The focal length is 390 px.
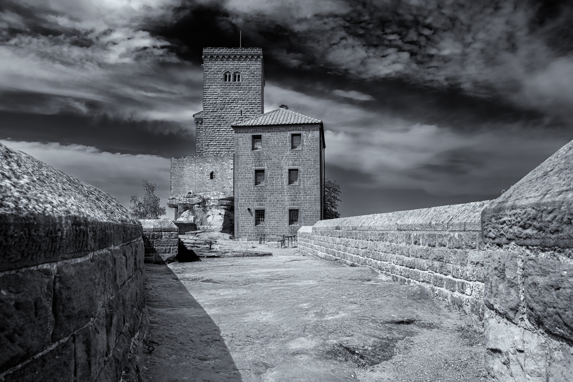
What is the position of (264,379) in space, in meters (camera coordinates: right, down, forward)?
(-0.18, 1.56, 3.21)

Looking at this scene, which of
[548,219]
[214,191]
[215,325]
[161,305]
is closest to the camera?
[548,219]

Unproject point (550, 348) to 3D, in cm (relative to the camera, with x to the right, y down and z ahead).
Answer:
(106, 63, 155)

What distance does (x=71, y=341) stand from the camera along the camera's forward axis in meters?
1.65

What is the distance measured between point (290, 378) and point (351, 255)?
684 cm

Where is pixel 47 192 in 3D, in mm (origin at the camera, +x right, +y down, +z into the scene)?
(-1088, 9, 1764)

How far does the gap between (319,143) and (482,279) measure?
24.5 m

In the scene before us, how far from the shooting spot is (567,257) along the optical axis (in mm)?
1474

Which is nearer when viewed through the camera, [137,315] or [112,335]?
[112,335]

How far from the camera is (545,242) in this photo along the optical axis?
1.58 metres

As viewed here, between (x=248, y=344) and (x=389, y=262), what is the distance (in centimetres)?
406

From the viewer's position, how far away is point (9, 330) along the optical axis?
124 centimetres

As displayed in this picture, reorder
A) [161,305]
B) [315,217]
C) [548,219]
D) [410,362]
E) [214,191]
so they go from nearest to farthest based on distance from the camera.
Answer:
[548,219] < [410,362] < [161,305] < [315,217] < [214,191]

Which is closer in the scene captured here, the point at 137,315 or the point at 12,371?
the point at 12,371

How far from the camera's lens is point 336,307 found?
16.2 ft

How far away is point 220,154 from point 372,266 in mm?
27514

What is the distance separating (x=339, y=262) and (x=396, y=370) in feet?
23.7

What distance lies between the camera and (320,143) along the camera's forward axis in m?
28.9

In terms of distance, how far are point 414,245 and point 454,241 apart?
1255mm

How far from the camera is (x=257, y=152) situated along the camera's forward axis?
28812mm

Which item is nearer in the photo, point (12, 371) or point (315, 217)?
point (12, 371)

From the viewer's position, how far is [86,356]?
5.95ft

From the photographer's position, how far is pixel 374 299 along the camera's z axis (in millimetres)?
5230
